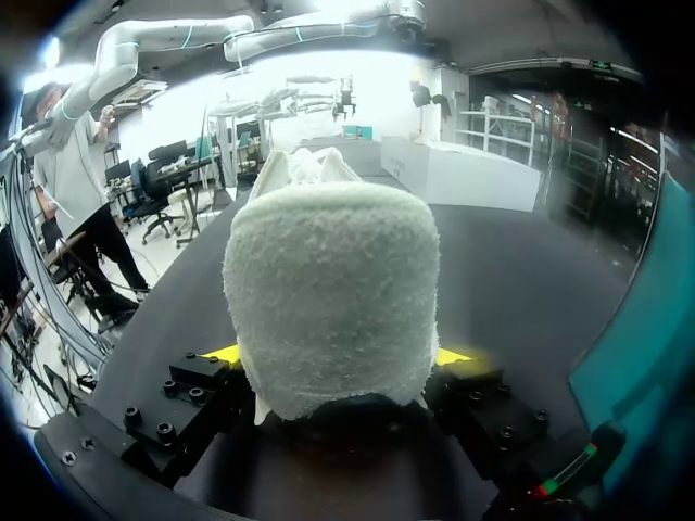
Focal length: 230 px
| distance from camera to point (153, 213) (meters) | 2.041 |
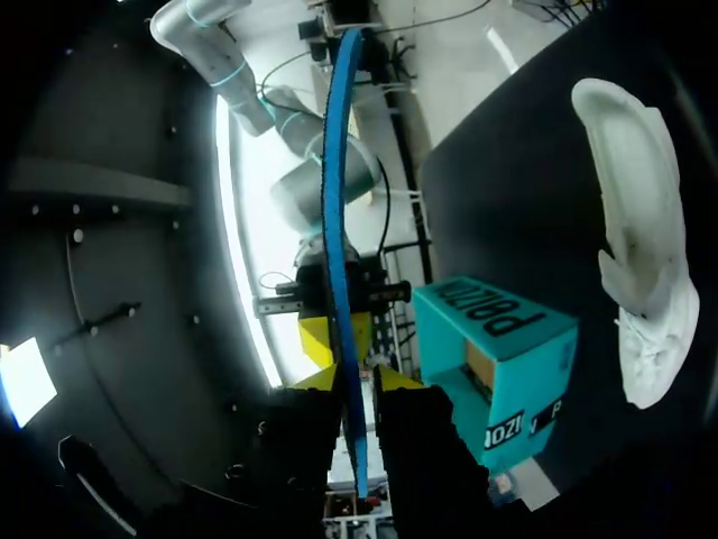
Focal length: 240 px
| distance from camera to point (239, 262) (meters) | 2.762 |
